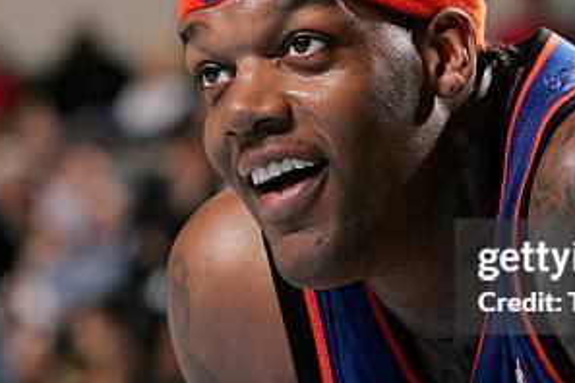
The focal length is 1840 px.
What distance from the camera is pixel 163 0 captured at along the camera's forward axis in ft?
36.2

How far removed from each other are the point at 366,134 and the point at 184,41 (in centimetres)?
30

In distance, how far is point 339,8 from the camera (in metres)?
2.32

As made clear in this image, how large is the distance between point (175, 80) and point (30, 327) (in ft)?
6.38

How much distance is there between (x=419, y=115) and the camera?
238cm

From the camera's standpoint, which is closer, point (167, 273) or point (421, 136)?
point (421, 136)

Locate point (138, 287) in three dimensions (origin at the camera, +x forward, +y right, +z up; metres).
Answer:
(7.33, -0.59, -0.38)

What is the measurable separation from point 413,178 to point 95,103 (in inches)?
306

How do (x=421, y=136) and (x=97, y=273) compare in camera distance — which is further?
(x=97, y=273)

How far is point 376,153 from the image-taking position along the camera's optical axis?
2.34m

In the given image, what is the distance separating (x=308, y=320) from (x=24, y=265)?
592cm

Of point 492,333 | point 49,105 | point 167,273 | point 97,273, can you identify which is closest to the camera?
point 492,333

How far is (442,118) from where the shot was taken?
95.2 inches

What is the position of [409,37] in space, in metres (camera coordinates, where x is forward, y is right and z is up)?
(2.38, 0.16, 0.20)

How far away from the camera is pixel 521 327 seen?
7.22 feet

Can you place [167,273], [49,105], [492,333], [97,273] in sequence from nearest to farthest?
[492,333] < [167,273] < [97,273] < [49,105]

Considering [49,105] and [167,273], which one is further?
[49,105]

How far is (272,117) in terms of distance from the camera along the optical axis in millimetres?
2285

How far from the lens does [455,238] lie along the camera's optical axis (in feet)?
8.14

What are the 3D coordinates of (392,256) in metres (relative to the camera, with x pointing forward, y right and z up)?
(2.46, 0.14, -0.09)

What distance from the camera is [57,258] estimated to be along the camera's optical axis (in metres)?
8.14

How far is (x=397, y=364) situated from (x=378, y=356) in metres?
0.03

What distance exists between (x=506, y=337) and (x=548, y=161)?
251 millimetres
